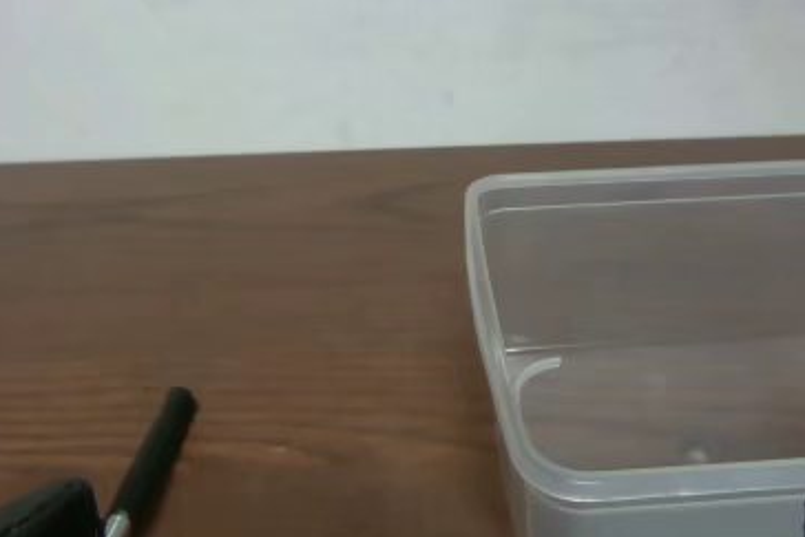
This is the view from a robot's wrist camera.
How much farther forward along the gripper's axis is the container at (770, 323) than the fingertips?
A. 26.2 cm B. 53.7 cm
A
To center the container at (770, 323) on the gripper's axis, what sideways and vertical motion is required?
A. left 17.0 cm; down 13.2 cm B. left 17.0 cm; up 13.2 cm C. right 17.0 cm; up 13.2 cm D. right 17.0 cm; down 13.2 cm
D
